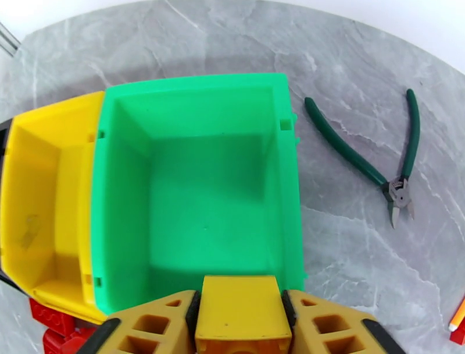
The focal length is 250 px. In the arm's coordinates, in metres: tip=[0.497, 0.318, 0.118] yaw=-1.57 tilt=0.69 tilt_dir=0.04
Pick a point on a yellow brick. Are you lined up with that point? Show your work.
Yellow brick: at (238, 300)
Going straight down, the gripper lands at: (244, 300)
Error right in the picture: about -0.002 m
Error up in the picture: about 0.003 m
Picture right, in the arm's axes = (cos(yaw), sin(yaw)) = (cos(-1.57), sin(-1.57)) = (0.001, -1.000)
Picture up, in the arm's axes = (-sin(yaw), cos(yaw)) = (1.000, 0.001)
Move = error right * picture right + error up * picture up = -0.002 * (0.001, -1.000) + 0.003 * (1.000, 0.001) = (0.003, 0.002) m
Target = tip + move = (0.497, 0.318) + (0.003, 0.002) = (0.500, 0.320) m
Length of the move = sqrt(0.003^2 + 0.002^2) = 0.004 m
Lined up (within 0.02 m)? 0.004 < 0.02, so yes
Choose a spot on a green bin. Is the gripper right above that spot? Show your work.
Green bin: at (116, 174)
Going straight down, the gripper lands at: (244, 300)
Error right in the picture: about -0.081 m
Error up in the picture: about 0.062 m
Picture right, in the arm's axes = (cos(yaw), sin(yaw)) = (cos(-1.57), sin(-1.57)) = (0.001, -1.000)
Picture up, in the arm's axes = (-sin(yaw), cos(yaw)) = (1.000, 0.001)
Move = error right * picture right + error up * picture up = -0.081 * (0.001, -1.000) + 0.062 * (1.000, 0.001) = (0.062, 0.081) m
Target = tip + move = (0.497, 0.318) + (0.062, 0.081) = (0.559, 0.399) m
Length of the move = sqrt(0.062^2 + 0.081^2) = 0.102 m
Lined up (within 0.02 m)? 0.102 >= 0.02, so no
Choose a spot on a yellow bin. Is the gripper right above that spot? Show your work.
Yellow bin: at (40, 193)
Going straight down, the gripper lands at: (244, 300)
Error right in the picture: about -0.202 m
Error up in the picture: about 0.054 m
Picture right, in the arm's axes = (cos(yaw), sin(yaw)) = (cos(-1.57), sin(-1.57)) = (0.001, -1.000)
Picture up, in the arm's axes = (-sin(yaw), cos(yaw)) = (1.000, 0.001)
Move = error right * picture right + error up * picture up = -0.202 * (0.001, -1.000) + 0.054 * (1.000, 0.001) = (0.054, 0.202) m
Target = tip + move = (0.497, 0.318) + (0.054, 0.202) = (0.551, 0.520) m
Length of the move = sqrt(0.054^2 + 0.202^2) = 0.209 m
Lined up (within 0.02 m)? 0.209 >= 0.02, so no
